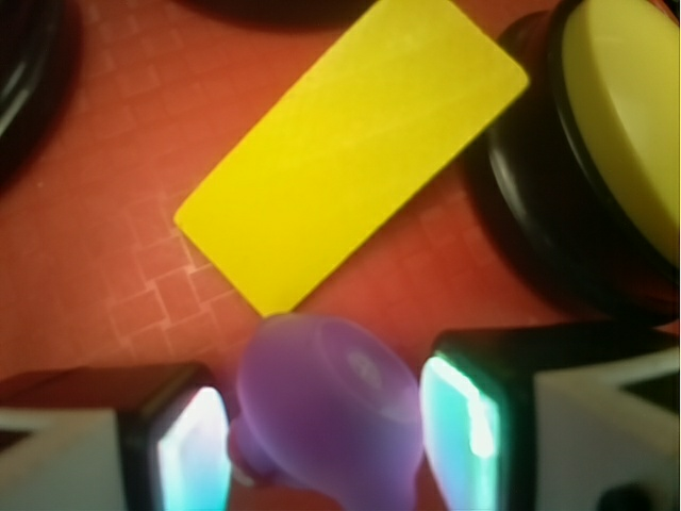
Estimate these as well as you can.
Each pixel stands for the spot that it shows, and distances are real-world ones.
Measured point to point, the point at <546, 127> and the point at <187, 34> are 82 millimeters apart.
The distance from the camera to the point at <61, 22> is 71 millimeters.
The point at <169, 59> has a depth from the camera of 80 millimeters.
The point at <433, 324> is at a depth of 77 millimeters.
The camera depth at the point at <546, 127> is 63 millimeters.
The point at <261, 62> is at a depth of 82 millimeters.
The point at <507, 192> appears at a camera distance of 71 millimeters.
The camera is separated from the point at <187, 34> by 81 millimeters.
